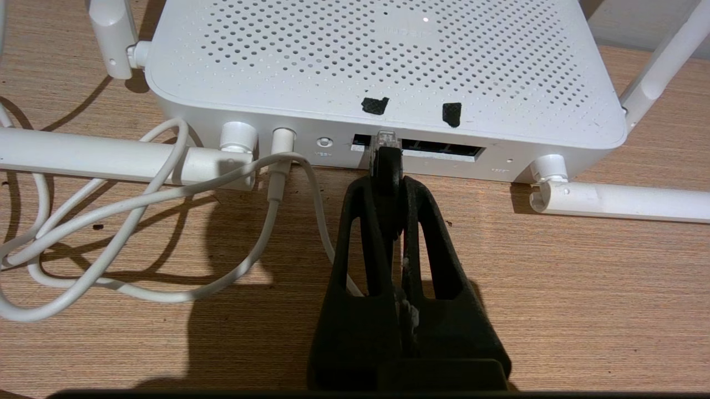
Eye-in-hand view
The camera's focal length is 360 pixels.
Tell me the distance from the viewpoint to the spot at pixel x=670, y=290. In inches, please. Looks like 6.4 in.
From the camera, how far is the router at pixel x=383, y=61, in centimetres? Approximately 14.5 cm.
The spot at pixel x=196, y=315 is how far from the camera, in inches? 5.0 in from the camera.
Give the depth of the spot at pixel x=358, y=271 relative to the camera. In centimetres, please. Approximately 14.5 cm.
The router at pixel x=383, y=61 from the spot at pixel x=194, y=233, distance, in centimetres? I get 10.1 cm.
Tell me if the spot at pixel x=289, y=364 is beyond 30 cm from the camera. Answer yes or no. no
